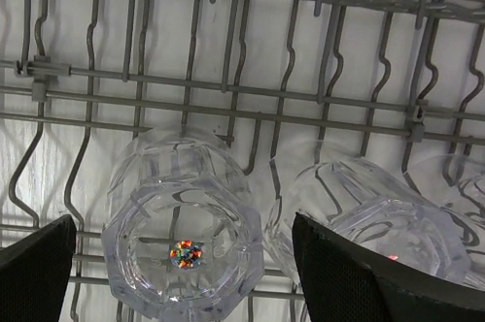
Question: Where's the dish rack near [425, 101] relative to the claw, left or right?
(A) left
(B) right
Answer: (B)

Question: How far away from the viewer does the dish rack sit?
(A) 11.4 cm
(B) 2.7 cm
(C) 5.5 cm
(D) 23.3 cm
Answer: (D)

